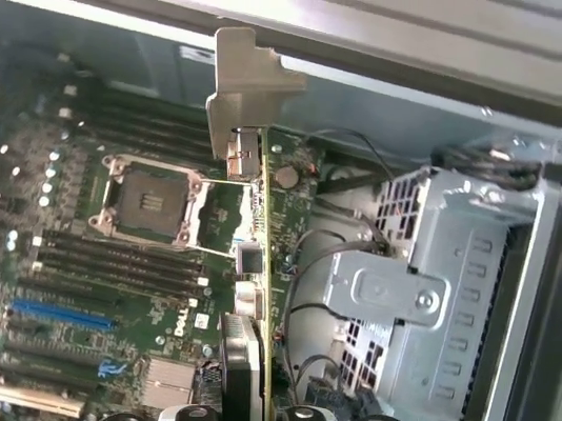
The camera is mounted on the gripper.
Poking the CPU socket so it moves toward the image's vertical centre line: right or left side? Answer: Left.
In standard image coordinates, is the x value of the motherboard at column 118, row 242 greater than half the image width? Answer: No.
